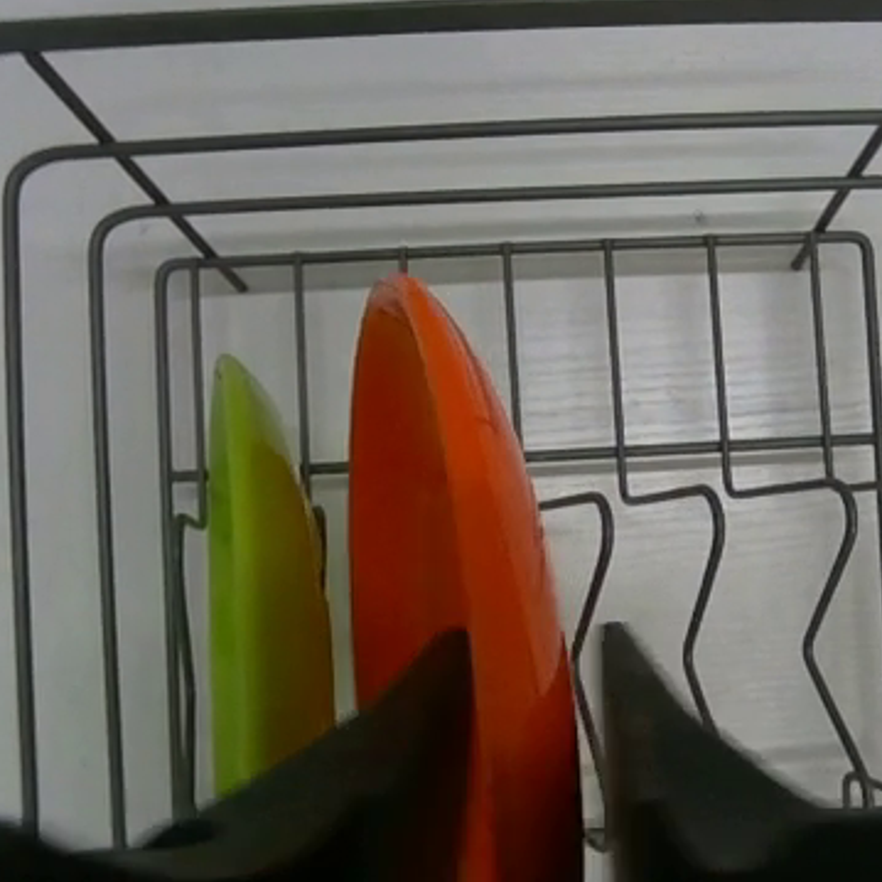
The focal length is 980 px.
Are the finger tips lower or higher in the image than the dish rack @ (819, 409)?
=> Lower
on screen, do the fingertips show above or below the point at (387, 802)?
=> Above
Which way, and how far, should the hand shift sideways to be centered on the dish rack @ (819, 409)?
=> Right 8.4 centimetres
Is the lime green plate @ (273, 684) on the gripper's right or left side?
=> Left
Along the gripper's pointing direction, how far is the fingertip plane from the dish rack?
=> 14.2 centimetres
